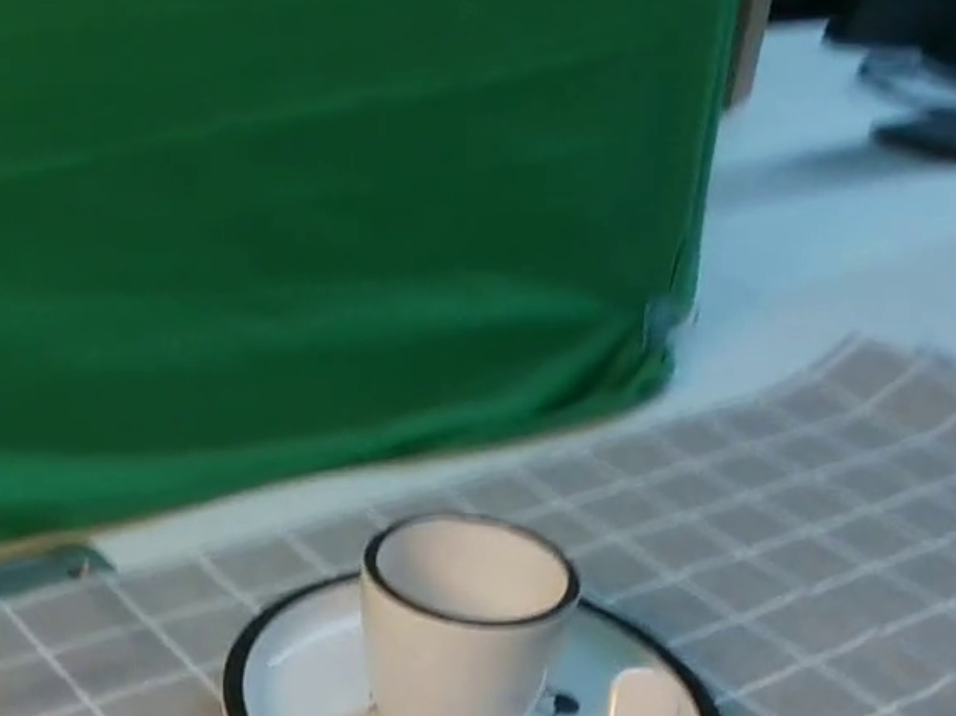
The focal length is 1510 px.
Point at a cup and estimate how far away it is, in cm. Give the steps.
Position in the image: (473, 587)
Edge pixels: (363, 603), (544, 676)
Size in pixels = √((544 − 363)² + (676 − 603)²) = 195 px
True size ≈ 6.8 cm
Depth = focal length × true size ÷ size in pixels = 1510 × 6.8 ÷ 195 = 52.7 cm
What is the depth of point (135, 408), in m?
0.698
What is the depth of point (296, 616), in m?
0.618
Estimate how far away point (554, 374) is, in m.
0.854
